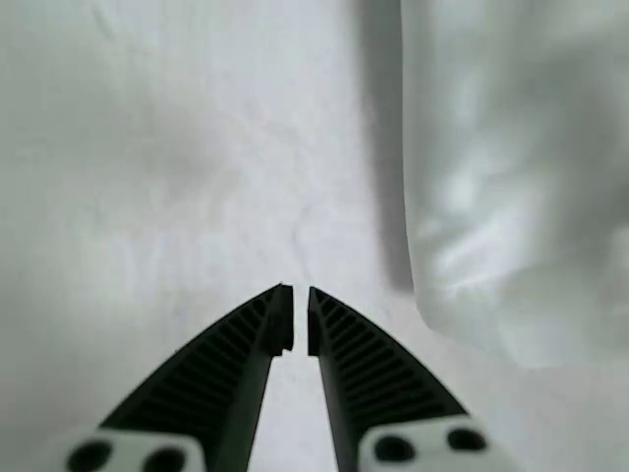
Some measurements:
The camera's distance to the spot at (289, 414) comes out to 7.8 in.
From the viewpoint of this photo, the spot at (211, 379) is 3.7 in away.
Measured from the camera, the spot at (511, 206) is 6.5 in away.
The direct distance between the spot at (372, 438) and the spot at (319, 20) works out to 5.1 in.
Of the two, the spot at (258, 76) and the spot at (372, 438), the farther is the spot at (258, 76).
From the look of it, the spot at (319, 20) is 5.8 in from the camera.
The distance separating the spot at (289, 414) and the spot at (258, 76) is roughly 5.6 in.
